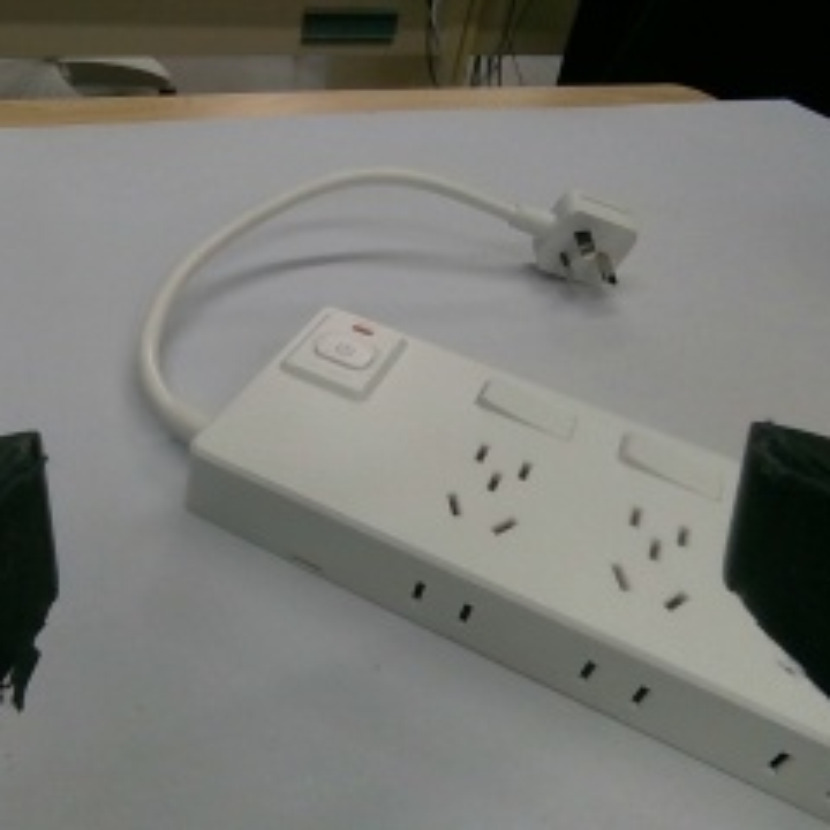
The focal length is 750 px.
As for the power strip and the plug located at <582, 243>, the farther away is the plug.
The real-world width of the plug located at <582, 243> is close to 3.4 cm.
